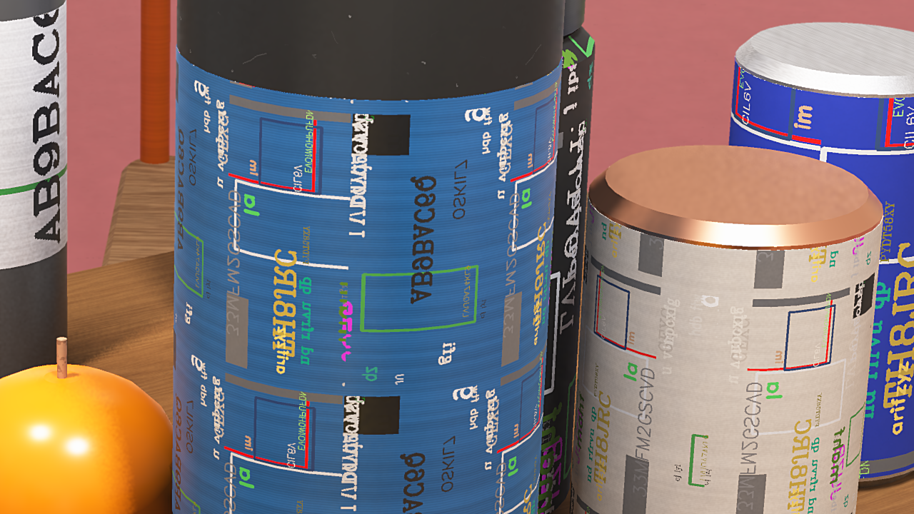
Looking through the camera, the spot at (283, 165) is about 61.9 centimetres away.
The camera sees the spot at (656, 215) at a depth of 69.2 centimetres.
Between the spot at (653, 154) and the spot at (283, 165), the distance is 14.7 centimetres.
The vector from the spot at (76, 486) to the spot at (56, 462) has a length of 0.8 centimetres.
